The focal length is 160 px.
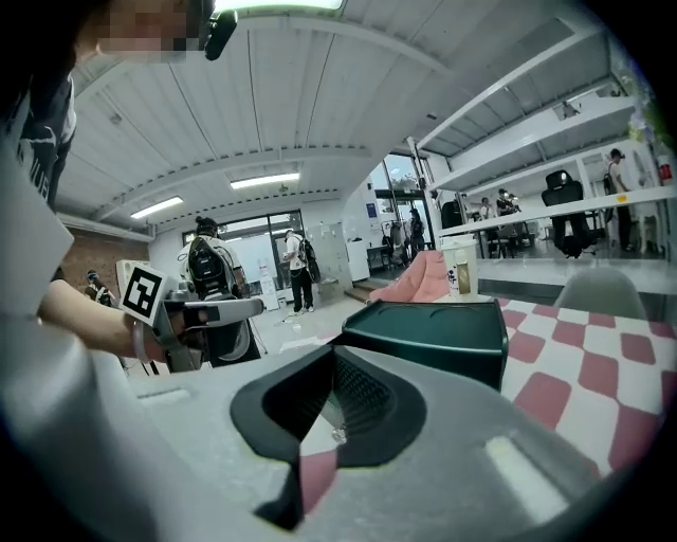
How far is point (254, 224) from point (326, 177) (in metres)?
2.40

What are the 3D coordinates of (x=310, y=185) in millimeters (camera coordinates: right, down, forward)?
(-595, -2109, 3856)

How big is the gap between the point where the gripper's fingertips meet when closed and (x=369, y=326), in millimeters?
184

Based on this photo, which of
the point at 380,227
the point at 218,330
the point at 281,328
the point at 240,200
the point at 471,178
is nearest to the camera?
the point at 218,330

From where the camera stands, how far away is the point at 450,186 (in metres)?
1.22

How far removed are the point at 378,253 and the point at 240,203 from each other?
4214 millimetres

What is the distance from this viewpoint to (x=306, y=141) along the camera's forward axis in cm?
217.9

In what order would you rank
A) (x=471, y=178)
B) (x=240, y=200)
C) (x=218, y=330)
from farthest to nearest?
(x=240, y=200), (x=471, y=178), (x=218, y=330)

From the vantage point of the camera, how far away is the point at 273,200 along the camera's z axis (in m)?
4.06

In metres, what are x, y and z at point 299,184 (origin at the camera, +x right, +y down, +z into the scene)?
(-0.831, -2.045, 3.663)

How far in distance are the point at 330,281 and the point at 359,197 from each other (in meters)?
2.81

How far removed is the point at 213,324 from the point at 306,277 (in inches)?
124.47

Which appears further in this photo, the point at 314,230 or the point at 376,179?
the point at 376,179

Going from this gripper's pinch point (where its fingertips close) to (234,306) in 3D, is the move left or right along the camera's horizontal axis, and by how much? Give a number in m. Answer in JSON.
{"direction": "left", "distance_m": 0.125}

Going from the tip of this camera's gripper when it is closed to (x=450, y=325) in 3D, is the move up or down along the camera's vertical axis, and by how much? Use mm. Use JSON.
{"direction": "down", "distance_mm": 34}

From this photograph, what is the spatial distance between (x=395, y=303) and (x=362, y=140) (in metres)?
3.11

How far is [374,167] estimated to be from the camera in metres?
2.92

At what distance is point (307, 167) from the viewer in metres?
3.00

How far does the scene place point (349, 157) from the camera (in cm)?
256.6

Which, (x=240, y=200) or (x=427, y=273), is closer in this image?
(x=427, y=273)

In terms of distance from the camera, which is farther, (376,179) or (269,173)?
(376,179)

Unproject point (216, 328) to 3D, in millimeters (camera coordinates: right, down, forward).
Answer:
(-173, 91, 197)

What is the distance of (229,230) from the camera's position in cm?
406.7

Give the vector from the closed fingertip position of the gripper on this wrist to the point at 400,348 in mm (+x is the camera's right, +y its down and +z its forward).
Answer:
(102, 62, 96)

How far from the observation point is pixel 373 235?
4843 mm

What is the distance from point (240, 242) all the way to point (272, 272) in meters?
1.26

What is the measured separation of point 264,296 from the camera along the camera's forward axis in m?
3.84
